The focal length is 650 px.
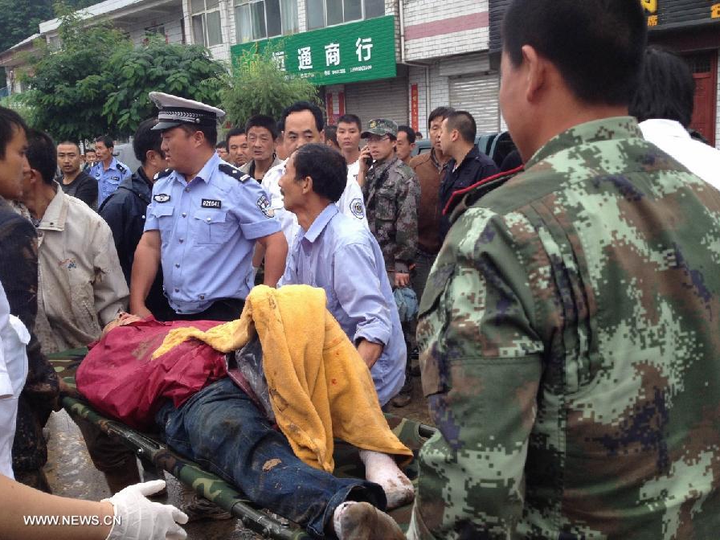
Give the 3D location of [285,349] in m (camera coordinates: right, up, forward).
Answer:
(-0.26, -0.28, 2.28)

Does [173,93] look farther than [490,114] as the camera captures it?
No

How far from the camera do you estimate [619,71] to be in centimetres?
109

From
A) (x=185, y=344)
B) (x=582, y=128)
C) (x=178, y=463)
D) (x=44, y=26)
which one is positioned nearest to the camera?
(x=582, y=128)

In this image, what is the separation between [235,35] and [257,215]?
16.2m

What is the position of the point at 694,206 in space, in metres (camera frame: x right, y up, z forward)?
(0.56, 0.11, 1.10)

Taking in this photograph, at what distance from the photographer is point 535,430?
1045 millimetres

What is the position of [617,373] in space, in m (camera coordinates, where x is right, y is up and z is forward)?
(0.40, -0.16, 1.01)

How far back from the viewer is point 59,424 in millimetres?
4609

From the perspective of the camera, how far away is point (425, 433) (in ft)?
8.36

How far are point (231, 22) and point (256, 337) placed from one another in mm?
17516

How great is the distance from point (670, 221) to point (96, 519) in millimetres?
1224

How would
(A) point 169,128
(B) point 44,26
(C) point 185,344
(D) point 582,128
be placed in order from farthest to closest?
(B) point 44,26, (A) point 169,128, (C) point 185,344, (D) point 582,128

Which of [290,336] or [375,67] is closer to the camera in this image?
[290,336]

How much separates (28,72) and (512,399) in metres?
16.6

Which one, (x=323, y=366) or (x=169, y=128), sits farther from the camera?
(x=169, y=128)

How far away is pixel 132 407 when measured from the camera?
266cm

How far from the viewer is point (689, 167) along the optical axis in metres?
1.99

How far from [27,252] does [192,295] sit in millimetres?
1354

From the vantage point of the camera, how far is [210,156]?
3.63m

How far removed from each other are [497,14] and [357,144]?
26.3 feet

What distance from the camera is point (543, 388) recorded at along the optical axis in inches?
40.6

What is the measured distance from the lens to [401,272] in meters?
5.00
